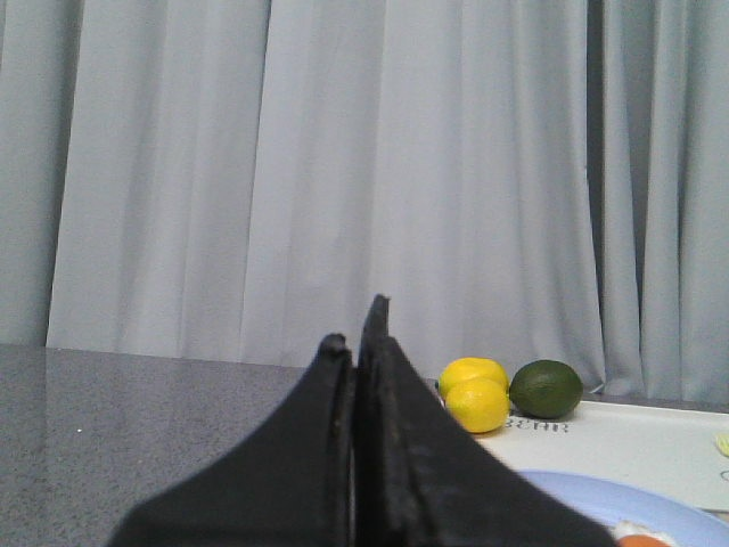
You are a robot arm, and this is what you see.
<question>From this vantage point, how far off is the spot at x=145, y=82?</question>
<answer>81.7 cm</answer>
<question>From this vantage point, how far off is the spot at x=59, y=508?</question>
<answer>40.0 cm</answer>
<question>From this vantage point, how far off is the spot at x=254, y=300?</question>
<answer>81.4 cm</answer>
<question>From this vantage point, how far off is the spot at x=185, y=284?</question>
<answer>82.0 cm</answer>
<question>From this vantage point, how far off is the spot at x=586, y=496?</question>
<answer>43.1 cm</answer>
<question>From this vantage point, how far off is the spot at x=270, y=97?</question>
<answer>79.8 cm</answer>
